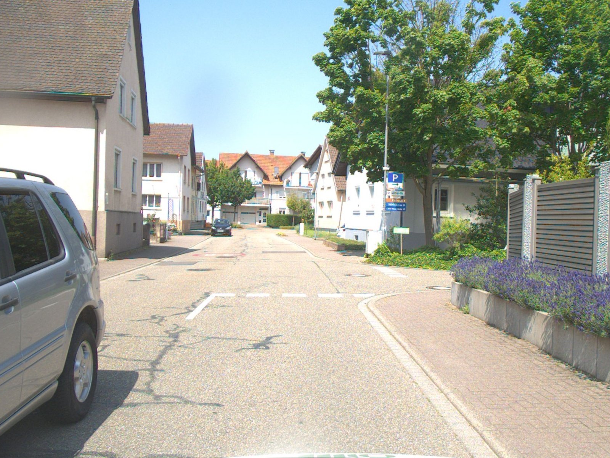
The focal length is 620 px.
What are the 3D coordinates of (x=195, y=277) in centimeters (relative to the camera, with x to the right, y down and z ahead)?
(-293, 123, 1656)

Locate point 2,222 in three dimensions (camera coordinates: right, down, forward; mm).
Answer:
(-1866, -36, 3832)

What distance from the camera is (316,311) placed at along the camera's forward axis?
34.0 ft

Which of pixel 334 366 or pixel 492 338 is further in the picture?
pixel 492 338

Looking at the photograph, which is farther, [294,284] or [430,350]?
[294,284]

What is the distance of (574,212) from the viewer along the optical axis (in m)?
8.03

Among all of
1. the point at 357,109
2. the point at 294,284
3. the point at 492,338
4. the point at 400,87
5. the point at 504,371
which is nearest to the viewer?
the point at 504,371

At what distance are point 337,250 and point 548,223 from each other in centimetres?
2074

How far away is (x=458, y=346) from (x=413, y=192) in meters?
23.5

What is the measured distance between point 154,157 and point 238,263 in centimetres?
3113

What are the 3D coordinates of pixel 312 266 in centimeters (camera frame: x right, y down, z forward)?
(25, 118, 2011)

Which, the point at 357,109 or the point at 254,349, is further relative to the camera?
the point at 357,109

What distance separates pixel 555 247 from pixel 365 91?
1754 centimetres

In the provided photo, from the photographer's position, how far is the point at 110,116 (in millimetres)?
21822

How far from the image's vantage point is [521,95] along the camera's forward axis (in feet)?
82.0

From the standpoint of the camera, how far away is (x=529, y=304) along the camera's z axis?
756 cm

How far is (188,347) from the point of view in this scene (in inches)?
288

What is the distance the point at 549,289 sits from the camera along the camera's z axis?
22.4 feet

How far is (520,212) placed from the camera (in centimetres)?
1030

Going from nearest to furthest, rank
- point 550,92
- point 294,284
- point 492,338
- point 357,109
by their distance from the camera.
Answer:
point 492,338, point 294,284, point 550,92, point 357,109

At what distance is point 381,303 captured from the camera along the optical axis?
1125 centimetres

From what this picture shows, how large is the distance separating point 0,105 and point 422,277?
1489 centimetres

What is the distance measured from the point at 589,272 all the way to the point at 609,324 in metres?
2.21
